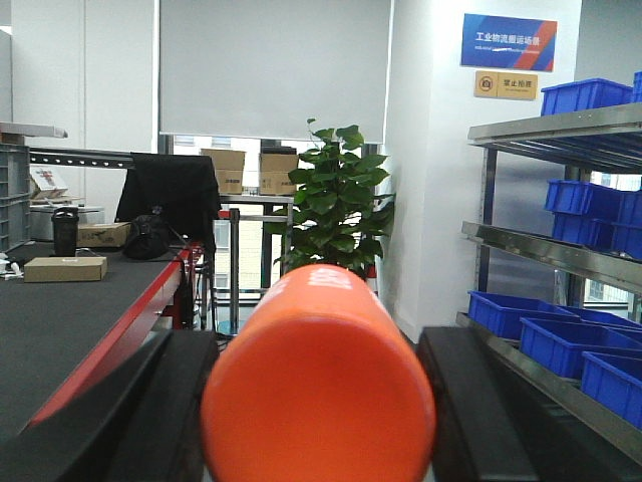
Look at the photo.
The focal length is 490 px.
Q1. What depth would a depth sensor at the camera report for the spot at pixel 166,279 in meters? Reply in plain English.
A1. Estimated at 1.50 m.

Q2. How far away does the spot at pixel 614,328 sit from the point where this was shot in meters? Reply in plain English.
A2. I'd estimate 2.02 m.

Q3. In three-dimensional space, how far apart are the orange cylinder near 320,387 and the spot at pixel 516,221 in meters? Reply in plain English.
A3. Straight line: 2.66 m.

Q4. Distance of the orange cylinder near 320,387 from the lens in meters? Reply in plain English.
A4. It's roughly 0.10 m from the lens.

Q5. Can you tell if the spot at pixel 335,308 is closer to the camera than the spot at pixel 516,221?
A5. Yes.

